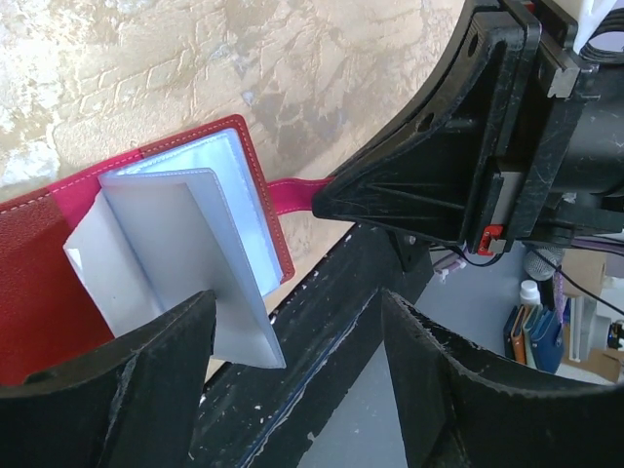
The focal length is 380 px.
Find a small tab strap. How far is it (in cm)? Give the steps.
Pixel: (293, 194)
Edge pixels: (298, 178), (302, 210)
Size in pixels = √((302 - 298)² + (210 - 178)²) = 32 px
Actual size ≈ 1.8 cm
Distance from the camera = focal length × actual size / size in pixels = 380 × 1.8 / 32 = 21.4 cm
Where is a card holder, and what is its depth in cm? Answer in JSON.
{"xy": [40, 283], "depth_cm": 14.9}
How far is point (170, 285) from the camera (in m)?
0.165
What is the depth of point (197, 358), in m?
0.125
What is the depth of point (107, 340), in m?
0.172
